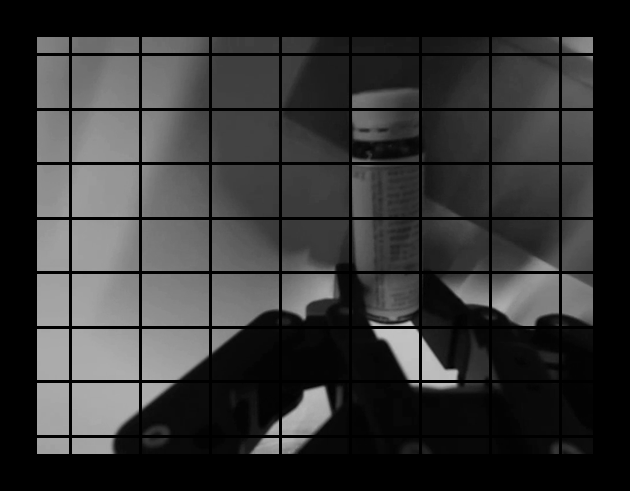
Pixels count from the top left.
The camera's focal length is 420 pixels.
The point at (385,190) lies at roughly 14 centimetres from the camera.
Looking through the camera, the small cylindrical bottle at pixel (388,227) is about 14 centimetres away.
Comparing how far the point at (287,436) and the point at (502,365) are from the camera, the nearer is the point at (502,365).
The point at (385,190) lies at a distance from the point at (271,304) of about 7 centimetres.
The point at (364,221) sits 14 centimetres from the camera.
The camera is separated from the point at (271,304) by 18 centimetres.
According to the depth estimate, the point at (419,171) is 14 centimetres from the camera.
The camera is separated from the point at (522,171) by 16 centimetres.
